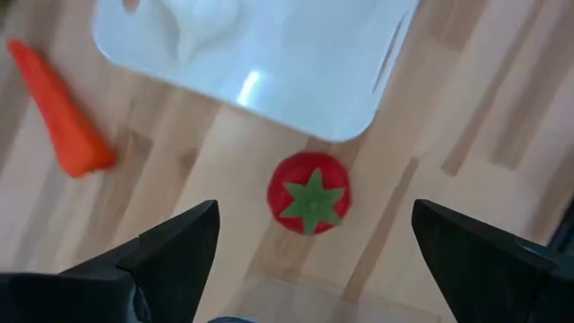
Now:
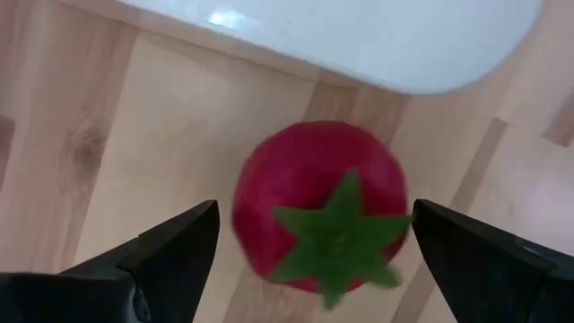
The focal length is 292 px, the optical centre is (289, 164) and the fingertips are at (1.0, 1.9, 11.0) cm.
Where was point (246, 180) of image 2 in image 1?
[275, 178]
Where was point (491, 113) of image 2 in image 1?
[410, 154]
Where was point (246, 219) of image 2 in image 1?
[273, 195]
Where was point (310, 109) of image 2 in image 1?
[307, 146]
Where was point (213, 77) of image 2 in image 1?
[255, 129]
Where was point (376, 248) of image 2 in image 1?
[330, 206]
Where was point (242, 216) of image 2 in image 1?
[272, 194]
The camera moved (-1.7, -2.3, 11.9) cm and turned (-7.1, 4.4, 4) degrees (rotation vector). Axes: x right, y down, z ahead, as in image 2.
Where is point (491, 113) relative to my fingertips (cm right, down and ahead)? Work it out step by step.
Match in image 1: (410, 154)
Lens distortion: small
With the camera's turn undone = (410, 154) rotated by (7.1, -4.4, -4) degrees = (384, 111)
Disparity in x = 384 - 491 = -107 px
Pixels from centre = 384 - 289 = 95 px
Depth = (focal length * move right - pixels from centre * move ahead) / disparity = (292 * (-1.7) - 95 * 11.9) / (-107) = (-496.4 - 1130.5) / (-107) = -1626.9 / (-107) = 15.2 cm
Right of the camera ~ 10.7 cm
Down from the camera ~ -2.7 cm
Offset = (right, down, depth) - fingertips = (10.7, -2.7, 15.2) - (1.0, 1.9, 11.0) = (9.7, -4.6, 4.2) cm
Would closing now pinch that exact spot? no
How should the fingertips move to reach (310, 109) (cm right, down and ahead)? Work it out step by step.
Match in image 1: (307, 146)
Lens distortion: small
With the camera's turn undone = (307, 146) rotated by (7.1, -4.4, -4) degrees = (282, 109)
Disparity in x = 282 - 310 = -28 px
Pixels from centre = 282 - 289 = -7 px
Depth = (focal length * move right - pixels from centre * move ahead) / disparity = (292 * (-1.7) - (-7) * 11.9) / (-28) = (-496.4 - (-83.3)) / (-28) = -413.1 / (-28) = 14.8 cm
Right of the camera = (x - centre x) * depth / focal length = (310 - 289) * 14.8 / 292 = 1.1 cm
Down from the camera = (y - centre y) * depth / focal length = (109 - 164) * 14.8 / 292 = -2.8 cm
Offset = (right, down, depth) - fingertips = (1.1, -2.8, 14.8) - (1.0, 1.9, 11.0) = (0.1, -4.7, 3.8) cm
Would closing now pinch that exact spot? no
